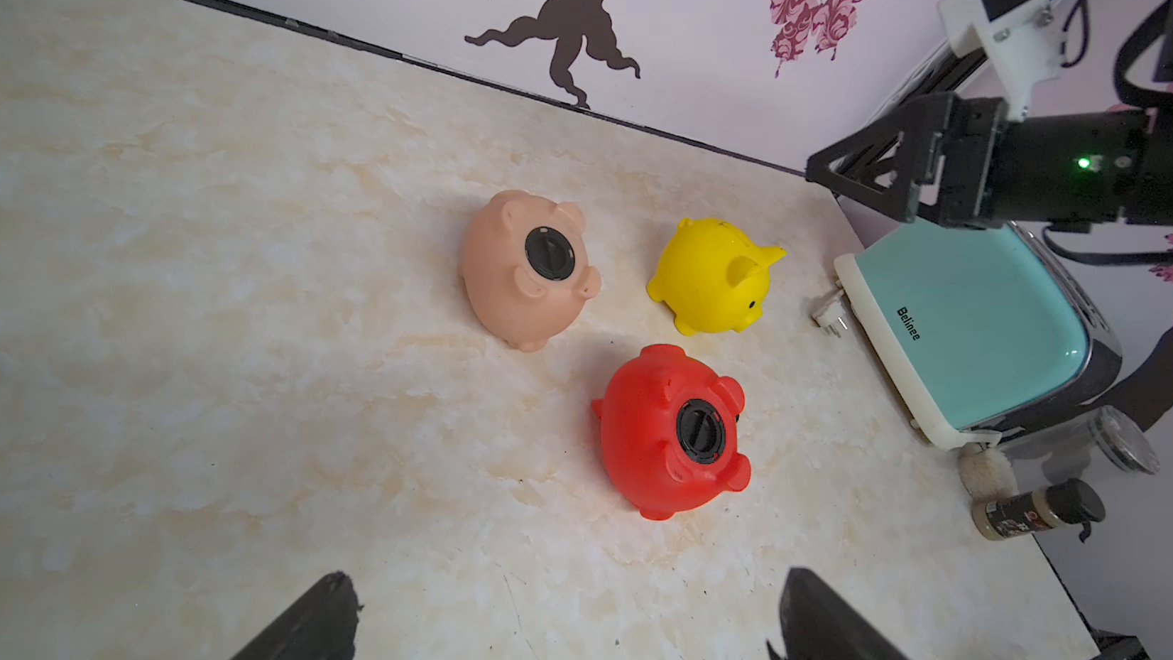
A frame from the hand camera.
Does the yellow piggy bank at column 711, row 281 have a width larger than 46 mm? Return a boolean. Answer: true
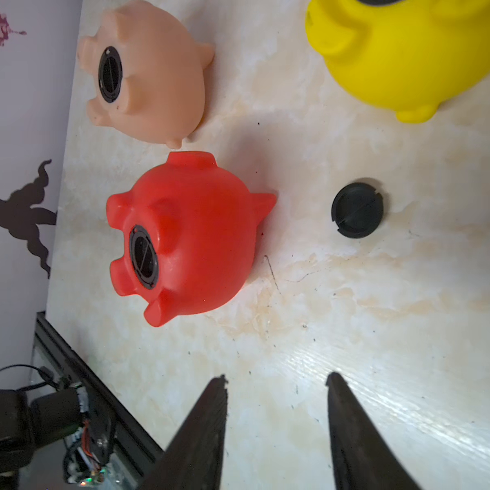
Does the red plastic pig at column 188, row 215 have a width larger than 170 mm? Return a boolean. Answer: false
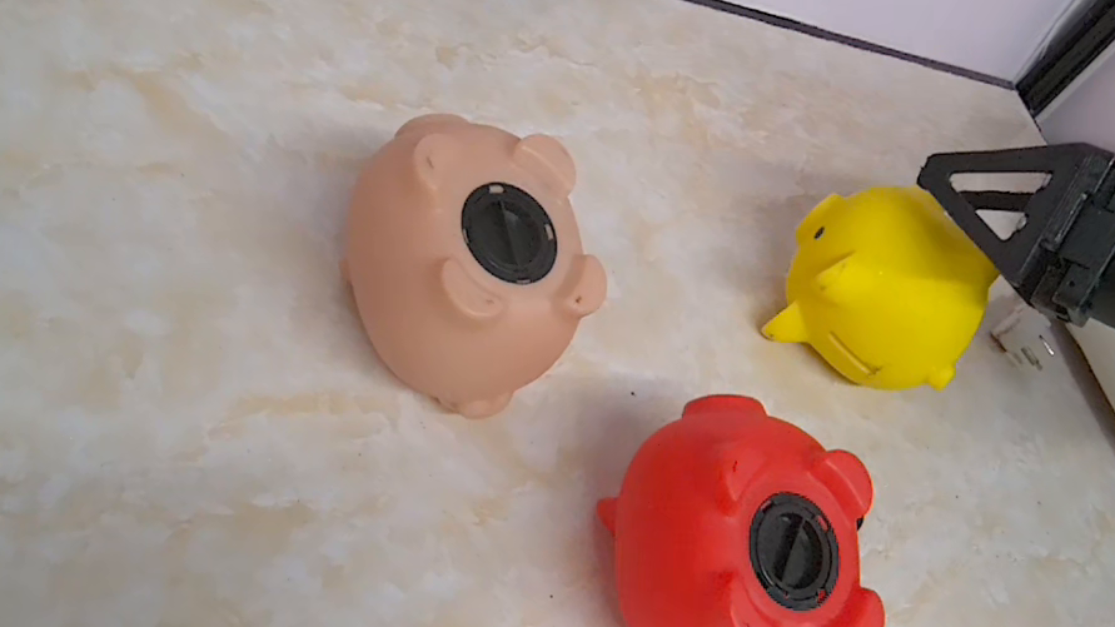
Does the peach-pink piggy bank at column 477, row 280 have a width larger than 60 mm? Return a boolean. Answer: true
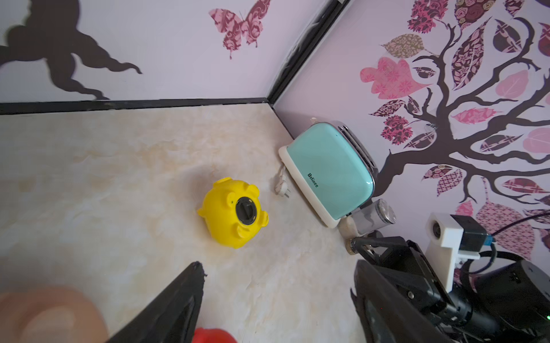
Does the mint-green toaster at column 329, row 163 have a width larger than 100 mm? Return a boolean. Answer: true
